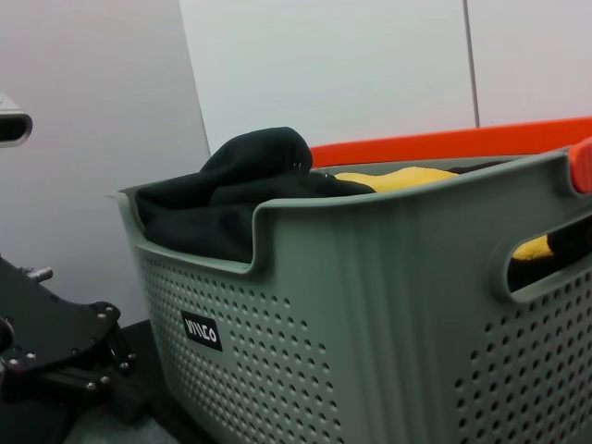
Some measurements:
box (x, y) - (370, 305)
